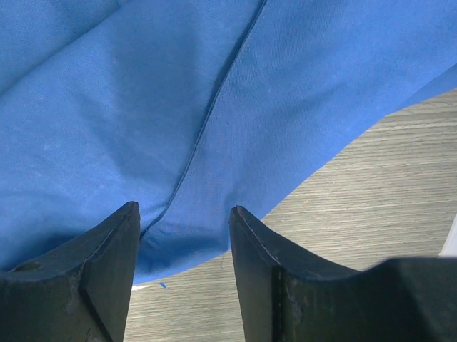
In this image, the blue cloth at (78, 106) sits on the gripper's left.
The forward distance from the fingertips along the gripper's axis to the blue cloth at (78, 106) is 5.9 cm.
